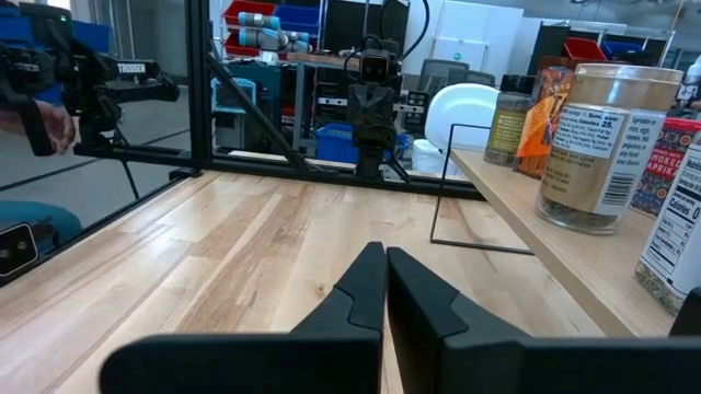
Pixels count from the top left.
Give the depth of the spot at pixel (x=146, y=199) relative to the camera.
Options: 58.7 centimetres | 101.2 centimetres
58.7 centimetres

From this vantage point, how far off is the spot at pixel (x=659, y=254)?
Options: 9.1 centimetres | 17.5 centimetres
17.5 centimetres

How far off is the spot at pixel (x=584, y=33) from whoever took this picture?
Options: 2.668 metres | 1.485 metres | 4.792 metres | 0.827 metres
4.792 metres

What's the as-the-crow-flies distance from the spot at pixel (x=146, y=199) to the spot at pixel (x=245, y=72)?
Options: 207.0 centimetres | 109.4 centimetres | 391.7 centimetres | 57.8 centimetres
207.0 centimetres

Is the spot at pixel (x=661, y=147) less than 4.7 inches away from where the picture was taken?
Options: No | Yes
No

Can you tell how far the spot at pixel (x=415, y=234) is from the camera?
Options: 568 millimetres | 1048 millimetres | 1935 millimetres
568 millimetres

